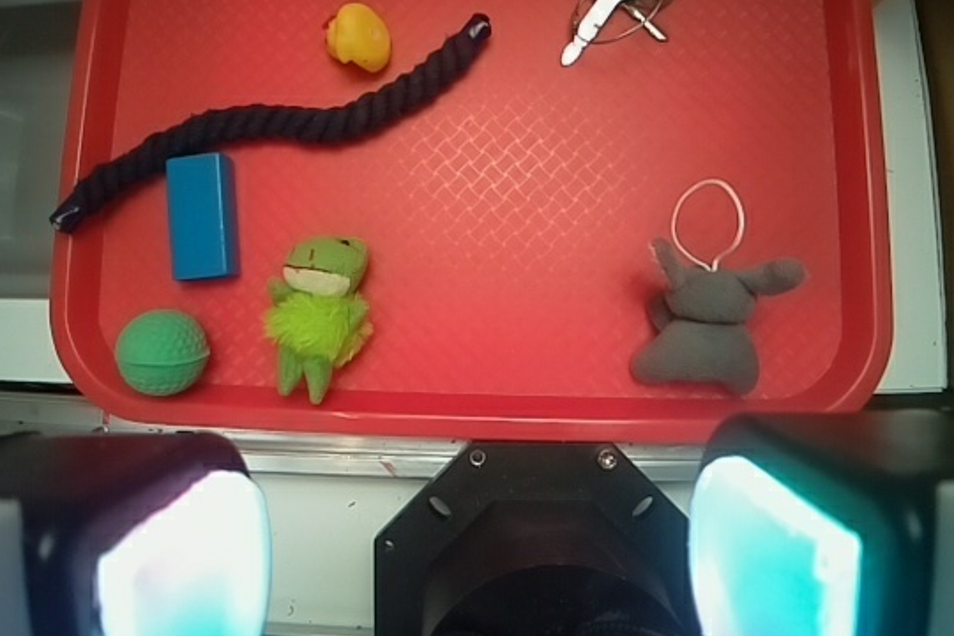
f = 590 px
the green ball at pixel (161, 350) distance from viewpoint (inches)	10
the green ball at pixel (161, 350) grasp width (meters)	0.04
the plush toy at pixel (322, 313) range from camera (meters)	0.27
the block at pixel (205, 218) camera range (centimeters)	28
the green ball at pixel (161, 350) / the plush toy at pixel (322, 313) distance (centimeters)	8
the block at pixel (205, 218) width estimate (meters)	0.03
